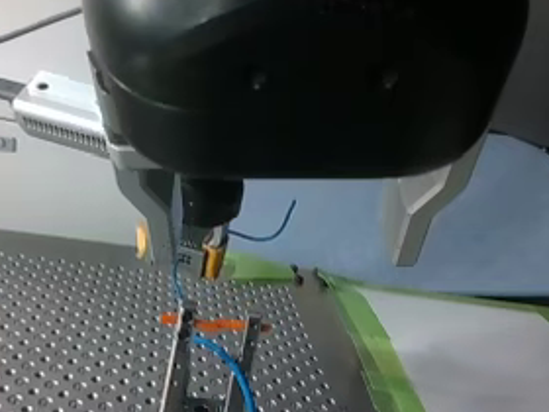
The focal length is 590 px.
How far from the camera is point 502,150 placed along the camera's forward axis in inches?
43.88

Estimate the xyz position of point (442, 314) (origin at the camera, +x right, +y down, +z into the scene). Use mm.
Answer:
(190, 124, 688)

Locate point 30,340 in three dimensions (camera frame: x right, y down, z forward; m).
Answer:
(-0.192, 0.106, 0.457)

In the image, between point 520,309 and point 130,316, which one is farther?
point 520,309

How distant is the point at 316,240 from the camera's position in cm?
85.8

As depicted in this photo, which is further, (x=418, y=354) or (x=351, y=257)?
(x=351, y=257)

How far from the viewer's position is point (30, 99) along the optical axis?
0.31 metres

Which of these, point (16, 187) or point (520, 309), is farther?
point (16, 187)

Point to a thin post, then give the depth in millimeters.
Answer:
(173,373), 214 millimeters

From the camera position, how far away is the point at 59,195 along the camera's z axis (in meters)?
1.10

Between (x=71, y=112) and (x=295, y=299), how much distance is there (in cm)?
37.3

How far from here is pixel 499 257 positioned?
2.756ft

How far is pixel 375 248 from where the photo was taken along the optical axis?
33.87 inches

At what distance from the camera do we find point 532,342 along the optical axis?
0.67 meters

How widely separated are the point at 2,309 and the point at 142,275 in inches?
5.88

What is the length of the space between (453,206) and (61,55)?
0.84 meters

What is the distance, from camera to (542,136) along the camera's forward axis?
3.746 ft

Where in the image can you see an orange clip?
(210,324)

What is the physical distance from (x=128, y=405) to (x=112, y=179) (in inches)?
29.56
